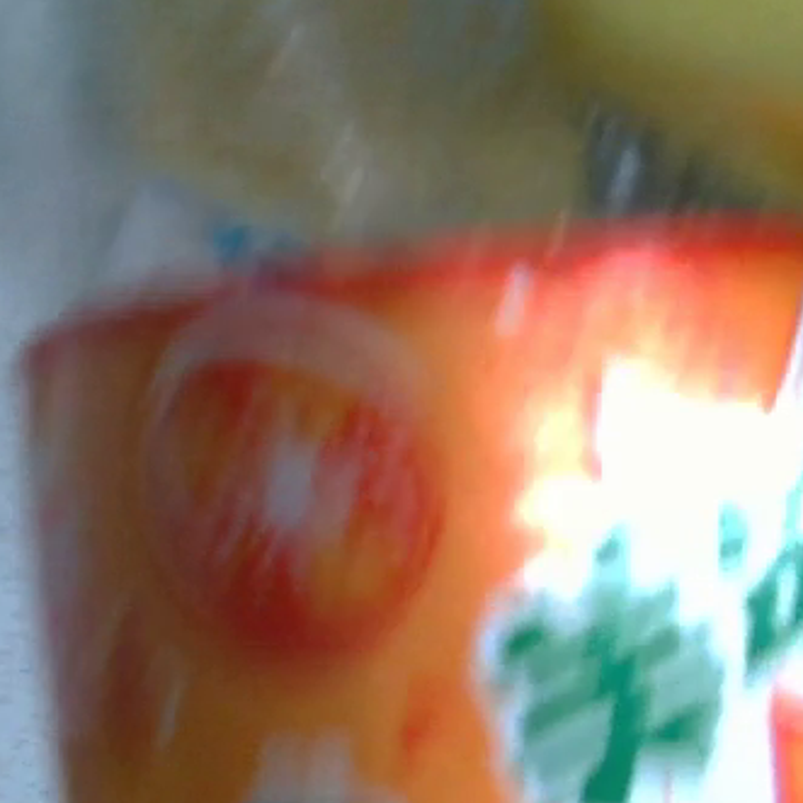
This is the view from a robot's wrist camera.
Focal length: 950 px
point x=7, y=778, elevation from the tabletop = 0.0 cm
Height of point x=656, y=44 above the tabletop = 27.6 cm
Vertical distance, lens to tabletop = 27.7 cm
